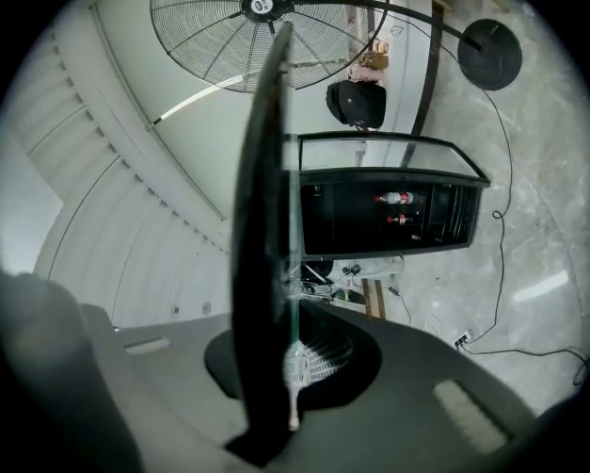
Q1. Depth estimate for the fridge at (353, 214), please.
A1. 71.9 centimetres.

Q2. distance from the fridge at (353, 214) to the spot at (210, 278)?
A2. 259.3 centimetres.

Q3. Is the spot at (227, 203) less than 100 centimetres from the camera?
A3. No.

